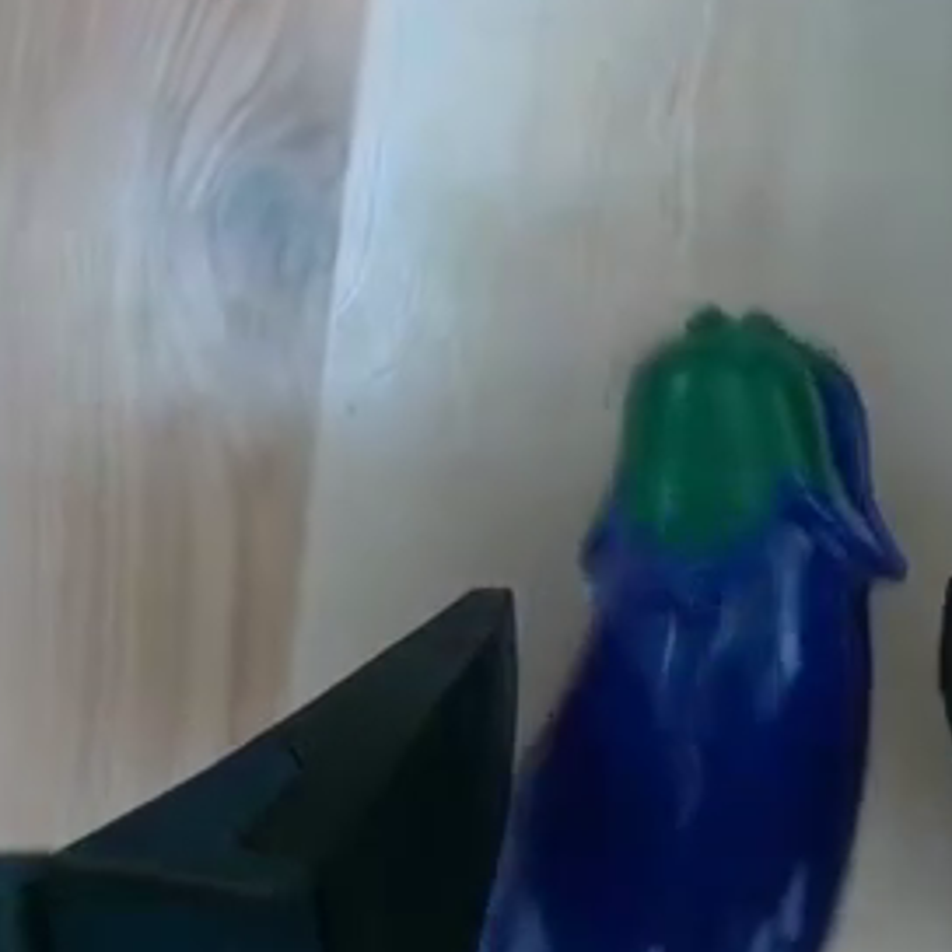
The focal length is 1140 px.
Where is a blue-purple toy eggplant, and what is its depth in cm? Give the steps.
Pixel: (684, 827)
Endpoints: (578, 671), (866, 743)
Apparent size = √((866 − 578)² + (743 − 671)²) = 297 px
Physical size ≈ 2.8 cm
Distance = focal length × physical size ÷ apparent size = 1140 × 2.8 ÷ 297 = 10.7 cm
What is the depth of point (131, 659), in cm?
12.1
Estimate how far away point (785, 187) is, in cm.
11.9
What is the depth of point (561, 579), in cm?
12.2
